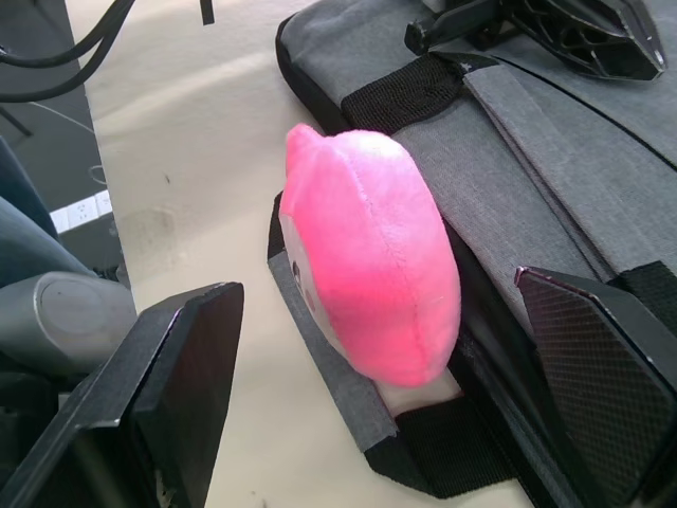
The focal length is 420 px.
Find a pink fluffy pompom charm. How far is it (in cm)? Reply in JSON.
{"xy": [370, 253], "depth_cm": 10.7}
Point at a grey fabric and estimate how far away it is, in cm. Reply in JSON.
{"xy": [367, 418], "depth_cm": 17.0}
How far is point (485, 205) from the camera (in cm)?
14.9
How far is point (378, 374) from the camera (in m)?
0.129
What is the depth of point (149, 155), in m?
0.250
